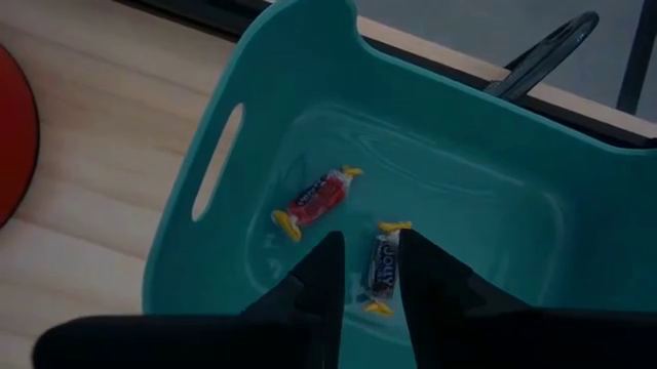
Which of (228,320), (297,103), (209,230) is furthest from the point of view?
(297,103)

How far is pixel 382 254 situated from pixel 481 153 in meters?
0.079

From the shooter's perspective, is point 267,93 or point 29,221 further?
point 29,221

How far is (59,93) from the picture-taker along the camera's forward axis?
183mm

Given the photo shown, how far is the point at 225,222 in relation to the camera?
0.153 meters

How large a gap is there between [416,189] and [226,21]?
139 mm

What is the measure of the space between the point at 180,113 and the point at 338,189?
0.325ft

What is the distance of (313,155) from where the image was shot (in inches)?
7.37

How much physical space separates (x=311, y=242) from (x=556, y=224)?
14.3 centimetres

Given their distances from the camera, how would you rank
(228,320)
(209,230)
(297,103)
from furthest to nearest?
(297,103), (209,230), (228,320)

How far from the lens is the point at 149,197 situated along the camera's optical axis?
18.3 cm

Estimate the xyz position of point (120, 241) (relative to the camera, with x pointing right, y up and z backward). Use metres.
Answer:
(-0.115, -0.030, -0.181)

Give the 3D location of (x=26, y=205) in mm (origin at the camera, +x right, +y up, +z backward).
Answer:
(-165, -10, -178)

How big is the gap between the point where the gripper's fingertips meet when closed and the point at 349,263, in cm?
8.0

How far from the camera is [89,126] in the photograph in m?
0.183

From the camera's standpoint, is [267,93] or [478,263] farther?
[478,263]

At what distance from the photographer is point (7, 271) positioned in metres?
0.176

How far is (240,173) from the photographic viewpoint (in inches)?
5.96

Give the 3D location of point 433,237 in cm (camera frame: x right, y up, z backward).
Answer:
(5.8, -2.9, -19.0)

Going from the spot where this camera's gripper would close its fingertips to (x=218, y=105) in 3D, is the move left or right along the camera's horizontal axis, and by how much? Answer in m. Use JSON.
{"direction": "left", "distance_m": 0.048}

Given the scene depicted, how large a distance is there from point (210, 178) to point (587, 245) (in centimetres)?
21.0

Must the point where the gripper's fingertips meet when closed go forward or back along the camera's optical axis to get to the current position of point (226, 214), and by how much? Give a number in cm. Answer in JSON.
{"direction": "forward", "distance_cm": 4.2}

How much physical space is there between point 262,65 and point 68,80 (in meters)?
0.135

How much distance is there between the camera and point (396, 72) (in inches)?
5.83

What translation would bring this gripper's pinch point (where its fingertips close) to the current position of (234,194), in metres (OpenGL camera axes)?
(-0.055, 0.015, -0.044)

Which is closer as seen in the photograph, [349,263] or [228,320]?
[228,320]

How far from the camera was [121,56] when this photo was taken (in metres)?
0.187
